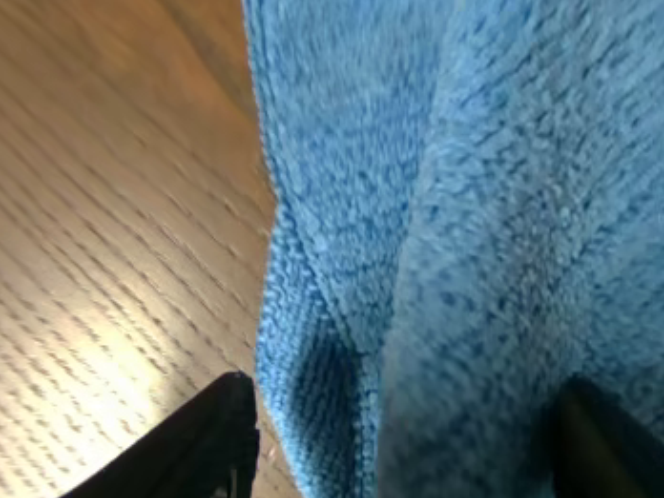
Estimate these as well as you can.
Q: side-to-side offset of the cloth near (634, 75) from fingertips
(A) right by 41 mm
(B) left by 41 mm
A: A
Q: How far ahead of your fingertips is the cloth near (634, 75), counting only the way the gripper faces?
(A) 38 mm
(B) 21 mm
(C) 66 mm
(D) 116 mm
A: A
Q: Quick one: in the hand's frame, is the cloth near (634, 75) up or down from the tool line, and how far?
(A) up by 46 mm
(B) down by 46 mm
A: A
